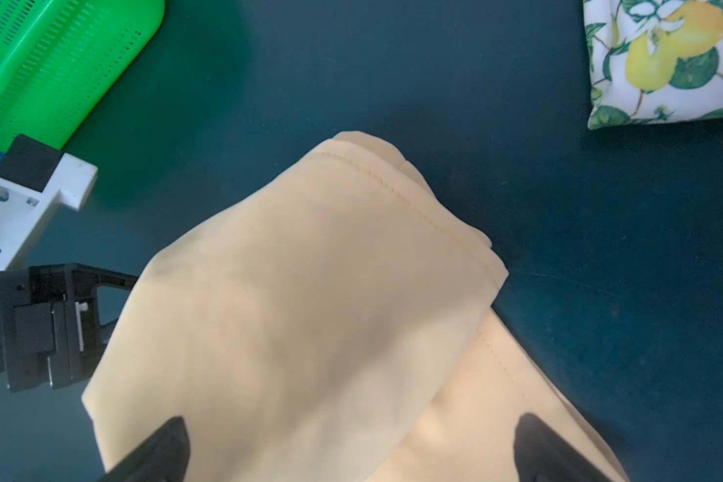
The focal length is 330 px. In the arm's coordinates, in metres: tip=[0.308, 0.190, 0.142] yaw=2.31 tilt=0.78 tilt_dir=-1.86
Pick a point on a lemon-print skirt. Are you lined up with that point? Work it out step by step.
Lemon-print skirt: at (691, 38)
Spot straight below the gripper: (438, 367)
Gap right in the image ≈ 0.127 m
Gap up in the image ≈ 0.145 m
Image right, in the arm's axes = (cos(yaw), sin(yaw)) = (cos(2.31), sin(2.31)) = (-0.674, 0.739)
Image up, in the arm's axes = (-sin(yaw), cos(yaw)) = (-0.739, -0.674)
Move = gap right · image right + gap up · image up = 0.127 · (-0.674, 0.739) + 0.145 · (-0.739, -0.674) = (-0.193, -0.004) m
Target = tip + move = (0.308, 0.190) + (-0.193, -0.004) = (0.115, 0.186) m
Distance to move = √((-0.193)² + (-0.004)²) = 0.193 m
Lined up (within 0.02 m)? 0.193 ≥ 0.02, so no
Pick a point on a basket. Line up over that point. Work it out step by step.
Basket: at (34, 38)
Spot straight below the gripper: (438, 367)
Gap right in the image ≈ -0.335 m
Gap up in the image ≈ 0.269 m
Image right, in the arm's axes = (cos(yaw), sin(yaw)) = (cos(2.31), sin(2.31)) = (-0.674, 0.739)
Image up, in the arm's axes = (-sin(yaw), cos(yaw)) = (-0.739, -0.674)
Move = gap right · image right + gap up · image up = -0.335 · (-0.674, 0.739) + 0.269 · (-0.739, -0.674) = (0.027, -0.429) m
Target = tip + move = (0.308, 0.190) + (0.027, -0.429) = (0.335, -0.239) m
Distance to move = √(0.027² + (-0.429)²) = 0.430 m
Lined up before moving (within 0.02 m)? 0.430 ≥ 0.02, so no
